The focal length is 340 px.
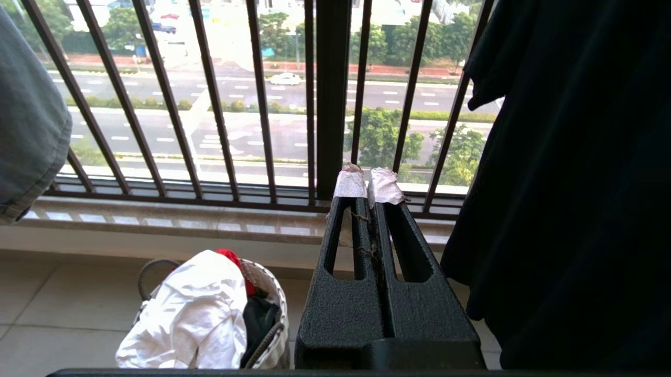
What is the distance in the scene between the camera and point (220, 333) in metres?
0.75

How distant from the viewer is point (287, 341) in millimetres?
772

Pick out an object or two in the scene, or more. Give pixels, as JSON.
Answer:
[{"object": "basket", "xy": [274, 304]}]

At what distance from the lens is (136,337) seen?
72.7cm

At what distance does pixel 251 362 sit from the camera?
71.4 cm
